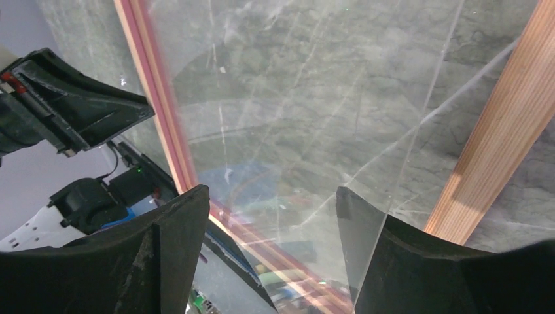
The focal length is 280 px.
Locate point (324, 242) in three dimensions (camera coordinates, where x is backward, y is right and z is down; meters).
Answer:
(-0.270, 0.040, 0.083)

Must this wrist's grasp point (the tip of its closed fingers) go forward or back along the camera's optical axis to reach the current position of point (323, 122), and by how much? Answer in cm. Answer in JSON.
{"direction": "forward", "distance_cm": 4.7}

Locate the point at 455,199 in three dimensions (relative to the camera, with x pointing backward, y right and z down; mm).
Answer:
(-153, 94, 24)

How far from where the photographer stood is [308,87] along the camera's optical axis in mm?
190

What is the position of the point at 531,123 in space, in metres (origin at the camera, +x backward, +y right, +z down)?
(-0.114, 0.101, -0.013)

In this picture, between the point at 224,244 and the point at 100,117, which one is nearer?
the point at 100,117

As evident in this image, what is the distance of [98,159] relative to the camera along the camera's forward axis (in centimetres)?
77.0

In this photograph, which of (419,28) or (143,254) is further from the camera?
(419,28)

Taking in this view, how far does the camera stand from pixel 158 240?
0.09 metres

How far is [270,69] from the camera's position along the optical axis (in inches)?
8.04

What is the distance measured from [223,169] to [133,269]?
264mm

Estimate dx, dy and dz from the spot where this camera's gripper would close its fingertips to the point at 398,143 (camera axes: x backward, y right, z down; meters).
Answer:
(-0.017, 0.074, -0.026)

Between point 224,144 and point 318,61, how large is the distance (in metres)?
0.16

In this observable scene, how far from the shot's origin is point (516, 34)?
109mm

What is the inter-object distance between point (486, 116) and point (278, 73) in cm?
12.8

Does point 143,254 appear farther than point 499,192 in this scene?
No

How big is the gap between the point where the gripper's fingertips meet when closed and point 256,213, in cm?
19.5

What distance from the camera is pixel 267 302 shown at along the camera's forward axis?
1.537ft

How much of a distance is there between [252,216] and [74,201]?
0.32 metres

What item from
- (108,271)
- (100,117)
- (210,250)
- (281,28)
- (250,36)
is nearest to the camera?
(108,271)

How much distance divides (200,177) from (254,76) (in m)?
0.22

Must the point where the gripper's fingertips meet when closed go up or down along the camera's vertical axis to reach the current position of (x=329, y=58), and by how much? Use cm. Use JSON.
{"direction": "up", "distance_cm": 7.6}

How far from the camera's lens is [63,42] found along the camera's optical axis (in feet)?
1.72

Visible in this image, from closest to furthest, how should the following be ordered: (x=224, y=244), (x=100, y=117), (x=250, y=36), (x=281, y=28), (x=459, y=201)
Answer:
1. (x=459, y=201)
2. (x=281, y=28)
3. (x=250, y=36)
4. (x=100, y=117)
5. (x=224, y=244)

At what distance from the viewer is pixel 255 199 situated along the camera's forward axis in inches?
12.64

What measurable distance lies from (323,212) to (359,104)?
11.1 cm

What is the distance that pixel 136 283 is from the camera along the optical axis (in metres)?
0.08
